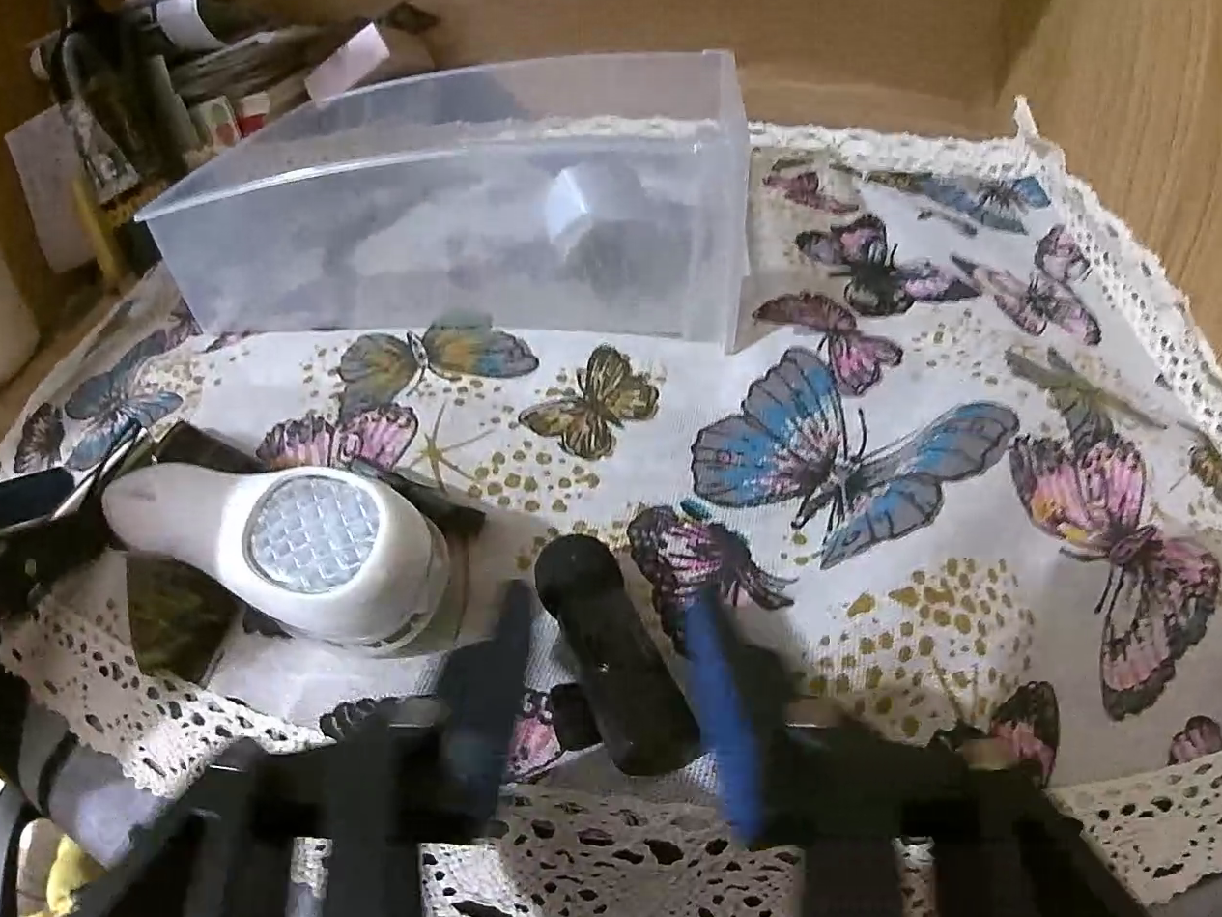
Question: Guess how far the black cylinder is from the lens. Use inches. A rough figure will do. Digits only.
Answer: 4

